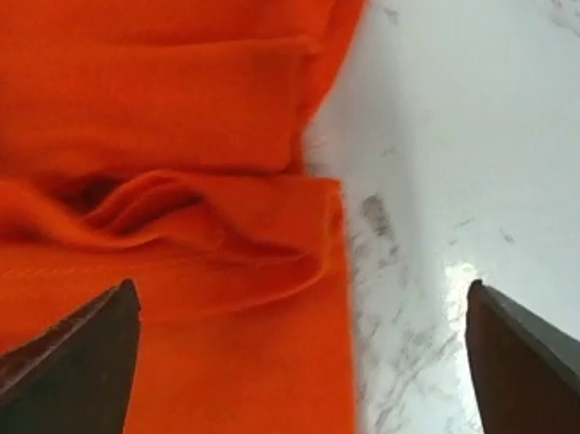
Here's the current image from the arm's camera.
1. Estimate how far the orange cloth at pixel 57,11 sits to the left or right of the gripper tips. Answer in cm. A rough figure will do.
7 to the left
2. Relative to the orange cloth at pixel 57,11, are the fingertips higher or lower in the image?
lower
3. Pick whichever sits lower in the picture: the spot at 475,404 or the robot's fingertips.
the spot at 475,404
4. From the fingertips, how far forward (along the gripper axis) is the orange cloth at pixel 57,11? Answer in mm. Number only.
90
